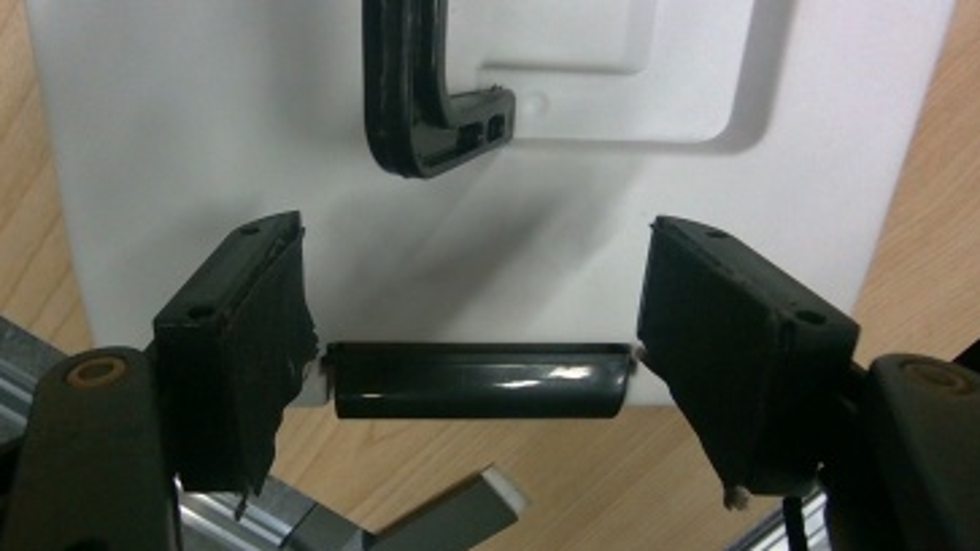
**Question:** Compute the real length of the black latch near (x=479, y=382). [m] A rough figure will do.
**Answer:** 0.07 m.

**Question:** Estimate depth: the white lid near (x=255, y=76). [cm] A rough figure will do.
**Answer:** 11 cm or so.

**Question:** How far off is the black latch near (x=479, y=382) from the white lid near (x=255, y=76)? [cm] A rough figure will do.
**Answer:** I'd say 8 cm.

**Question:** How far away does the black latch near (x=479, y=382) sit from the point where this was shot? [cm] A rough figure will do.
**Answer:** About 13 cm from the camera.

